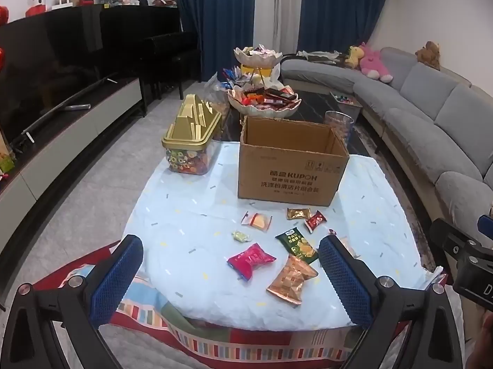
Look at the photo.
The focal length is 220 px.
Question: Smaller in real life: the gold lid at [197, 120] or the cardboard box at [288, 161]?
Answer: The gold lid

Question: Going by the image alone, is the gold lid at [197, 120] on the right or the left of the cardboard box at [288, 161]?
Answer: Left

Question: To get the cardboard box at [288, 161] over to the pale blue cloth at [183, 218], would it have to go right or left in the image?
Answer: Left

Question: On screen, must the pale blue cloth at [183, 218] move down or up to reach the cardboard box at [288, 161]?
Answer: Up

